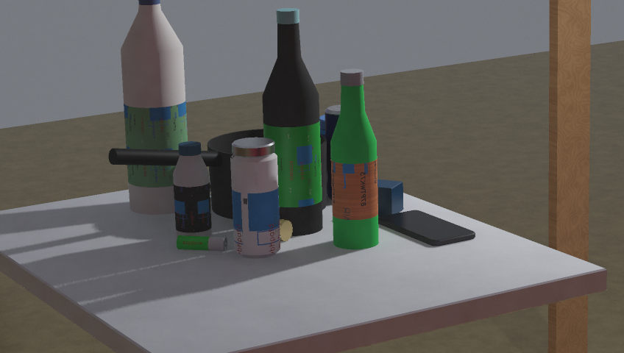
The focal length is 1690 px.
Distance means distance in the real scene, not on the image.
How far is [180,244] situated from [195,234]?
0.126 ft

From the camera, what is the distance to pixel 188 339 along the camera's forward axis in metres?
1.889

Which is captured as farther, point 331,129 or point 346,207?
point 331,129

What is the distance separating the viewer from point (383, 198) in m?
2.349

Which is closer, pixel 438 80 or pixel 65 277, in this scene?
pixel 65 277

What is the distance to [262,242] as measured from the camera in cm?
217.1

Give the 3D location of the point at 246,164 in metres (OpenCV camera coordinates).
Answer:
(-0.084, -0.015, 2.146)

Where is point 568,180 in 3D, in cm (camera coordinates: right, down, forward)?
(58.9, 0.9, 389.1)

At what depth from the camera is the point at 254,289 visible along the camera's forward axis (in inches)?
80.98

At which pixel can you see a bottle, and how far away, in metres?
(294, 129), 2.241 metres

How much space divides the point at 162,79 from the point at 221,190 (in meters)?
0.175

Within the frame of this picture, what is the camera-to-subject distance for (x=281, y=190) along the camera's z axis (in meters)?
2.265

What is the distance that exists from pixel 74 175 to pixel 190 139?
0.655 meters

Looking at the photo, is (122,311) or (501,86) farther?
(501,86)

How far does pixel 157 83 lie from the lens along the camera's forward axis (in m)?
2.358

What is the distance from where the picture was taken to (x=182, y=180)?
2237 millimetres

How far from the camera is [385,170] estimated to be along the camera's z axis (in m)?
6.067

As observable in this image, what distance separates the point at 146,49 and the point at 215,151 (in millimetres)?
170
